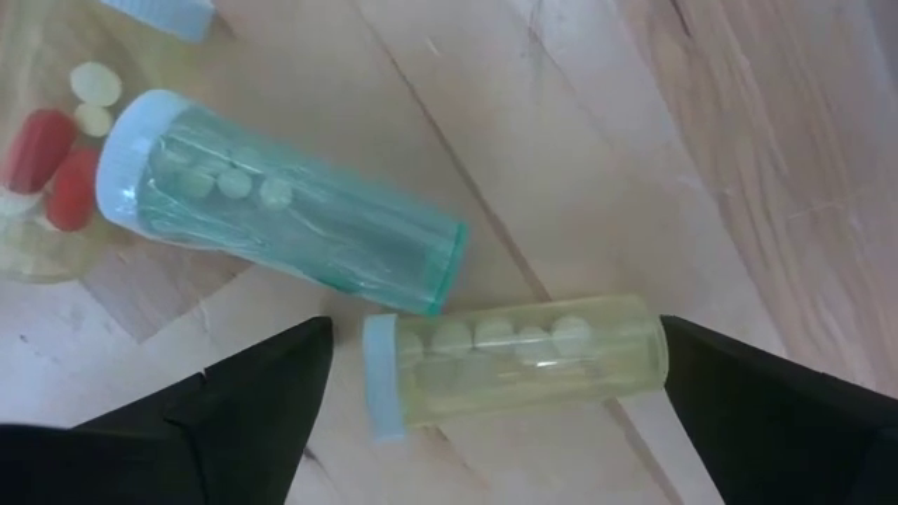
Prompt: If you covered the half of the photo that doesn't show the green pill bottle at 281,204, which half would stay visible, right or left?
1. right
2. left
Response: 2

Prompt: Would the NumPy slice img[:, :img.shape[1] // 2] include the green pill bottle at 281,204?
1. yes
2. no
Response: 1

